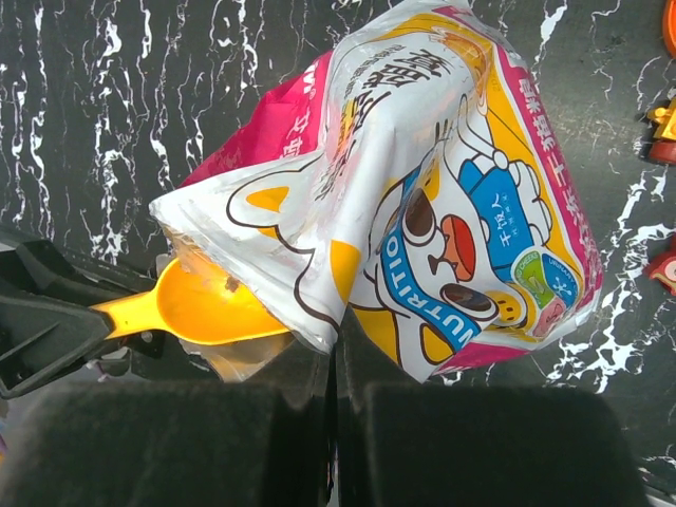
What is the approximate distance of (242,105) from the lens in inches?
17.94

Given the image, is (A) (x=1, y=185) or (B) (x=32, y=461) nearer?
(B) (x=32, y=461)

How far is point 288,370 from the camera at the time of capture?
3.39 inches

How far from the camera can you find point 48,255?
30.9 cm

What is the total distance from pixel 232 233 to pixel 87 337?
0.572 feet

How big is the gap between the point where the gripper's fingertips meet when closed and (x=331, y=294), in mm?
39

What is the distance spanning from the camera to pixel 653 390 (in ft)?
1.231

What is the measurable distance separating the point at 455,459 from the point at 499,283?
0.520 ft

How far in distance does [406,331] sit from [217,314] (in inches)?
4.91

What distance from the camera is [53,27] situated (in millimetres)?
525

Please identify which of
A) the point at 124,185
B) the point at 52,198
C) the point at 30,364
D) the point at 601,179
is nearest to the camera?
the point at 30,364

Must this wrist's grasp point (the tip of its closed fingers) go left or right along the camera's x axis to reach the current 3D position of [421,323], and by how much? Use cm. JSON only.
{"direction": "right", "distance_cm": 3.3}

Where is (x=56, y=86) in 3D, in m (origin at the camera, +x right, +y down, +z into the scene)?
(-0.375, -0.228, 0.544)

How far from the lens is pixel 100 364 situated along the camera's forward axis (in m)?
0.615

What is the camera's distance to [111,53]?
50.2 centimetres

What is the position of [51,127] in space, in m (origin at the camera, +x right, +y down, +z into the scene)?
(-0.395, -0.179, 0.563)

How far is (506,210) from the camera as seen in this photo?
0.177 m

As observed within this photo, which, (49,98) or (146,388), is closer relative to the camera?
(146,388)

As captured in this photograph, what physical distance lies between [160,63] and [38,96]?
8.46 inches

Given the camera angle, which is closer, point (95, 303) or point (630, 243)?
point (95, 303)

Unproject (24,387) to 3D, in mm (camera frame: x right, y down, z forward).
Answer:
(-193, 80, 252)

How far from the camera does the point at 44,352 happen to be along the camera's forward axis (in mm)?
259

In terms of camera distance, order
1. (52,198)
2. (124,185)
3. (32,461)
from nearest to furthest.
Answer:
(32,461), (124,185), (52,198)

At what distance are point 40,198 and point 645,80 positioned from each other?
29.06 inches

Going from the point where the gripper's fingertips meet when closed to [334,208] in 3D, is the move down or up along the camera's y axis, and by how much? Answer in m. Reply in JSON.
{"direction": "up", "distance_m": 0.035}

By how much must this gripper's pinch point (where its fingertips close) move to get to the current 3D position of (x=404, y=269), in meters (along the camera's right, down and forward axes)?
(0.026, -0.015, 0.006)

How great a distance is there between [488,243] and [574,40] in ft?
0.900
